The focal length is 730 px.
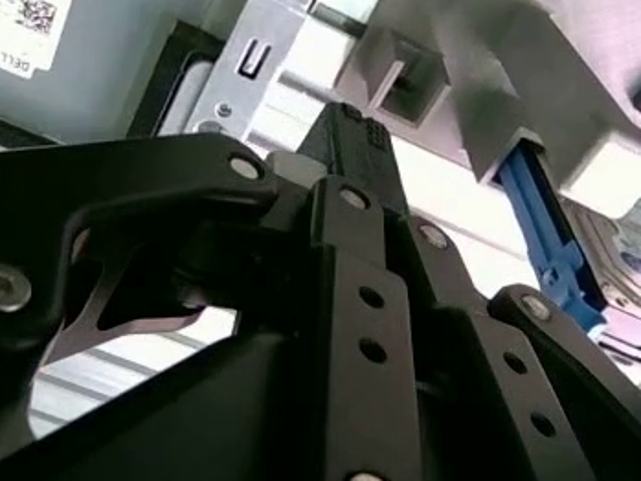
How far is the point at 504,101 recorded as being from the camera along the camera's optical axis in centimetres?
37.1

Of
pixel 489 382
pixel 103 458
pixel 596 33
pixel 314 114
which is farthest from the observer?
pixel 314 114

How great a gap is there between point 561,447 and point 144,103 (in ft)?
0.509

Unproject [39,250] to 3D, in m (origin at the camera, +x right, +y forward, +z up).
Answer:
(-0.031, 0.080, -0.001)

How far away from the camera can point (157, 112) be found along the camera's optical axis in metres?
0.205

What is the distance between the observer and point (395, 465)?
71 mm

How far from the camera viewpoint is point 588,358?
0.376 ft

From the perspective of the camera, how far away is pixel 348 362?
81 millimetres

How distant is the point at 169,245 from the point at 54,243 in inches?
1.08

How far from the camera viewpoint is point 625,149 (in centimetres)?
23.9

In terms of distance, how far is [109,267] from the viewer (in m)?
0.101

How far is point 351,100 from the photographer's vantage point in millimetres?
382

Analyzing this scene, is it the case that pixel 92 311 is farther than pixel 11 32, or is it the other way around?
pixel 11 32

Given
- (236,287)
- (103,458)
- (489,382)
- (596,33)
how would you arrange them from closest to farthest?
(103,458) < (489,382) < (236,287) < (596,33)

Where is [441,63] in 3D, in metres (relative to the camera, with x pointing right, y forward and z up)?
(0.059, 0.351, 0.086)

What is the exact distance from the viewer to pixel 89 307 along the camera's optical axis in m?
0.098

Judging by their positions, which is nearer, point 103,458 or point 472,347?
point 103,458

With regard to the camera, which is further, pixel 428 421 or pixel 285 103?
pixel 285 103

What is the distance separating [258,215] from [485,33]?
279 mm

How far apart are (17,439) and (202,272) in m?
0.042

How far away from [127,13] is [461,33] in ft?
0.677

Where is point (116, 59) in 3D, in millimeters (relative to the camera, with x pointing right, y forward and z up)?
(-59, 207, 53)

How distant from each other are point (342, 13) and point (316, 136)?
0.731ft
